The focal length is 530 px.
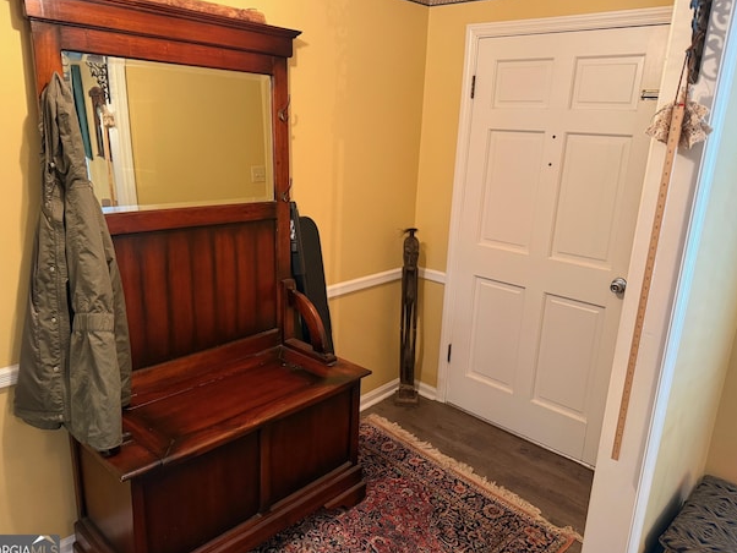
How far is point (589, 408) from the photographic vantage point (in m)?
2.57

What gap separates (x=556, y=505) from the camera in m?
2.32

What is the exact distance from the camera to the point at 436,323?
10.2 feet

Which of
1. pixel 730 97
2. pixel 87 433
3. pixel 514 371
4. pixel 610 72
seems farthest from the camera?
pixel 514 371

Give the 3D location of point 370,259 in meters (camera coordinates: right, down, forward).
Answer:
(0.01, -0.09, 2.86)

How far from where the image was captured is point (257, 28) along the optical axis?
1.91 meters

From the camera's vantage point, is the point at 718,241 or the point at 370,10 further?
the point at 370,10

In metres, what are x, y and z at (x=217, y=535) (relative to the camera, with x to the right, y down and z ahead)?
(-0.51, 0.87, 1.77)

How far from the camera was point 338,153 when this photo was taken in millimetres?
2531

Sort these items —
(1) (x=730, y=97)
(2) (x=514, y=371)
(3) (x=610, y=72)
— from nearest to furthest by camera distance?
(1) (x=730, y=97), (3) (x=610, y=72), (2) (x=514, y=371)

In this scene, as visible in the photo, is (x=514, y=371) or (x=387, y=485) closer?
(x=387, y=485)

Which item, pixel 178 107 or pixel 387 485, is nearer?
pixel 178 107

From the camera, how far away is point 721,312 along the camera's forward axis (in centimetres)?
170

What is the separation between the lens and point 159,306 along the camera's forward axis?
184 centimetres

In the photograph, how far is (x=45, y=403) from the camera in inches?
61.6

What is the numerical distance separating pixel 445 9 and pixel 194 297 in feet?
6.46

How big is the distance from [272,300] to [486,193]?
127cm

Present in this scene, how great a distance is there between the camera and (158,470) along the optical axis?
1.51 m

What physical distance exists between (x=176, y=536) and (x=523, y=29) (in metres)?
2.51

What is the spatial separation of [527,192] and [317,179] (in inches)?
40.7

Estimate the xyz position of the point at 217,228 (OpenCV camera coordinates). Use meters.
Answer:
(-0.57, -0.18, 1.96)

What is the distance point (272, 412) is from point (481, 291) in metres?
1.50

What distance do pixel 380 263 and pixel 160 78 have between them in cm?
152
